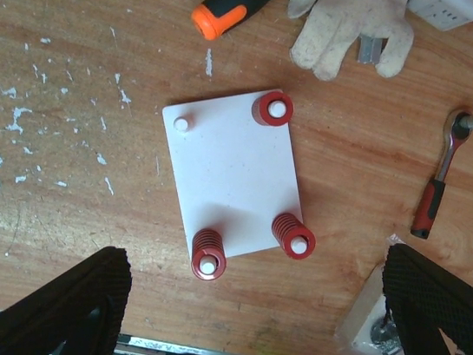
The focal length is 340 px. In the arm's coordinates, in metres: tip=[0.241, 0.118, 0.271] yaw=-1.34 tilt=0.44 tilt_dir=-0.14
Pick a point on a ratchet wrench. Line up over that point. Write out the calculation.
Ratchet wrench: at (460, 124)
Spot straight below the gripper: (219, 164)
Error right in the picture ≈ 0.264 m
Error up in the picture ≈ 0.036 m
Picture right, in the arm's axes = (cos(yaw), sin(yaw)) = (cos(-1.34), sin(-1.34)) = (0.229, -0.973)
Picture up, in the arm's axes = (-sin(yaw), cos(yaw)) = (0.973, 0.229)
Move = error right * picture right + error up * picture up = 0.264 * (0.229, -0.973) + 0.036 * (0.973, 0.229) = (0.095, -0.249) m
Goal = tip + move = (0.241, 0.118) + (0.095, -0.249) = (0.336, -0.131) m
Distance to move = sqrt(0.095^2 + (-0.249)^2) = 0.267 m
Lined up to begin with (within 0.02 m)? 0.267 >= 0.02, so no
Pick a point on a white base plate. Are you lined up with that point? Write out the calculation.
White base plate: at (233, 163)
Spot straight below the gripper: (219, 164)
Error right in the picture ≈ 0.013 m
Error up in the picture ≈ 0.001 m
Picture right, in the arm's axes = (cos(yaw), sin(yaw)) = (cos(-1.34), sin(-1.34)) = (0.229, -0.973)
Picture up, in the arm's axes = (-sin(yaw), cos(yaw)) = (0.973, 0.229)
Move = error right * picture right + error up * picture up = 0.013 * (0.229, -0.973) + 0.001 * (0.973, 0.229) = (0.004, -0.012) m
Goal = tip + move = (0.241, 0.118) + (0.004, -0.012) = (0.245, 0.106) m
Distance to move = sqrt(0.004^2 + (-0.012)^2) = 0.013 m
Lined up (within 0.02 m)? 0.013 < 0.02, so yes
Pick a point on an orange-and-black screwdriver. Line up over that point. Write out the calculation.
Orange-and-black screwdriver: at (233, 3)
Spot straight below the gripper: (219, 164)
Error right in the picture ≈ 0.013 m
Error up in the picture ≈ 0.148 m
Picture right, in the arm's axes = (cos(yaw), sin(yaw)) = (cos(-1.34), sin(-1.34)) = (0.229, -0.973)
Picture up, in the arm's axes = (-sin(yaw), cos(yaw)) = (0.973, 0.229)
Move = error right * picture right + error up * picture up = 0.013 * (0.229, -0.973) + 0.148 * (0.973, 0.229) = (0.147, 0.021) m
Goal = tip + move = (0.241, 0.118) + (0.147, 0.021) = (0.388, 0.139) m
Distance to move = sqrt(0.147^2 + 0.021^2) = 0.148 m
Lined up to begin with (within 0.02 m)? 0.148 >= 0.02, so no
